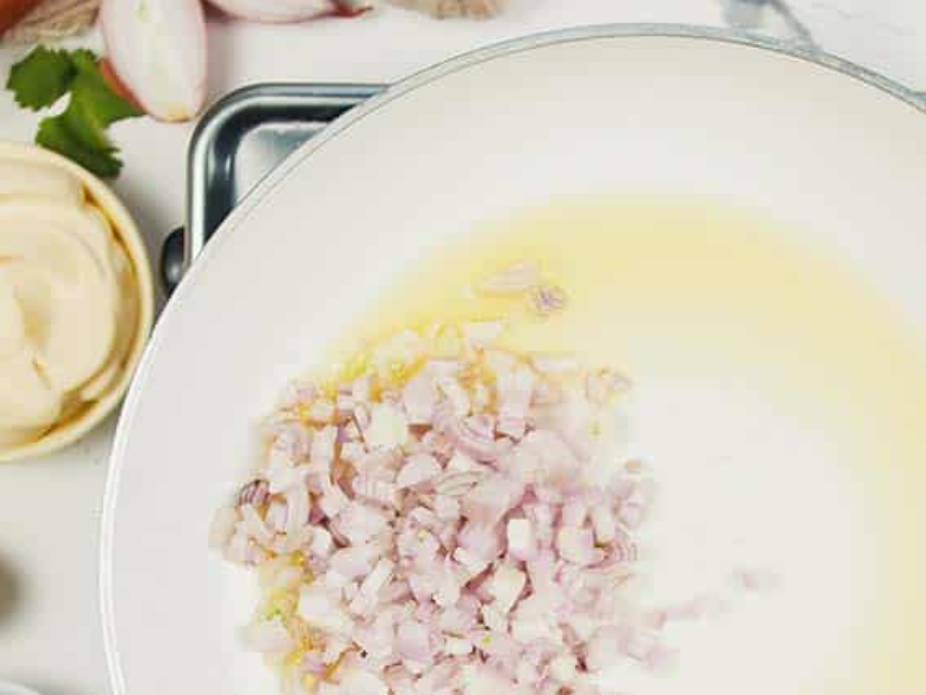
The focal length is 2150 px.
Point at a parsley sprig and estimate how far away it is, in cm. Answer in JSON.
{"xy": [77, 105], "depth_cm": 57.0}
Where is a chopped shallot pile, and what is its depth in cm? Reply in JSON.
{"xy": [466, 587], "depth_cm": 51.6}
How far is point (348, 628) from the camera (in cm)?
51.6
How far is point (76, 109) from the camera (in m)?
0.570
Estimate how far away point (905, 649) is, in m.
0.533
